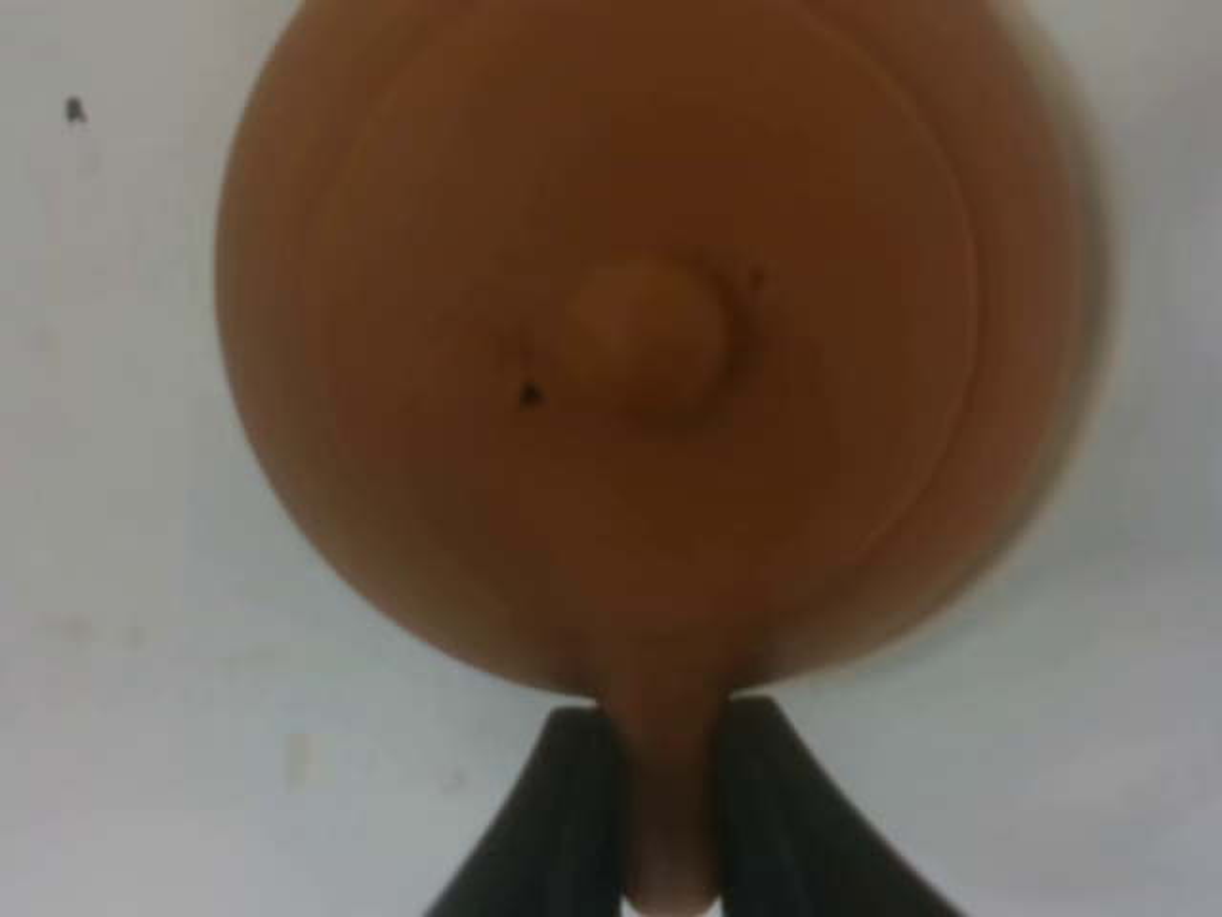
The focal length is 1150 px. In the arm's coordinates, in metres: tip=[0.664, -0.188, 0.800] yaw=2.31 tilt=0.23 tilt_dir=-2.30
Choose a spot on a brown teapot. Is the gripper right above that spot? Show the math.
Brown teapot: pixel (650, 344)
Spot straight below the gripper: (651, 761)
Gap right in the picture ~ 0.000 m
Gap up in the picture ~ 0.042 m
Picture right, in the arm's axes = (cos(yaw), sin(yaw)) = (cos(2.31), sin(2.31)) = (-0.674, 0.739)
Picture up, in the arm's axes = (-sin(yaw), cos(yaw)) = (-0.739, -0.674)
Move = gap right * picture right + gap up * picture up = 0.000 * (-0.674, 0.739) + 0.042 * (-0.739, -0.674) = (-0.031, -0.028) m
Goal = tip + move = (0.664, -0.188) + (-0.031, -0.028) = (0.633, -0.216) m
Distance to move = sqrt((-0.031)**2 + (-0.028)**2) = 0.042 m
Lined up (within 0.02 m)? 0.042 >= 0.02, so no
